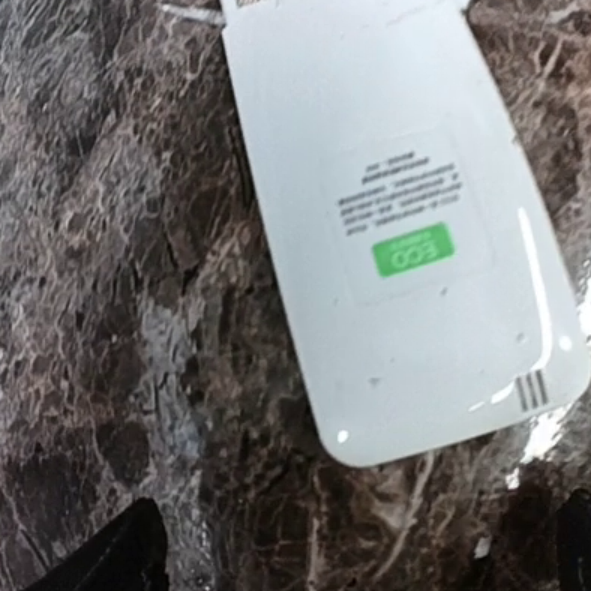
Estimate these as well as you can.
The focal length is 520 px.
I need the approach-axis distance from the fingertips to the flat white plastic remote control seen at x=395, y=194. The flat white plastic remote control seen at x=395, y=194 is 3.2 centimetres ahead.
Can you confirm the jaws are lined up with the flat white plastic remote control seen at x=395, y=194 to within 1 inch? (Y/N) N
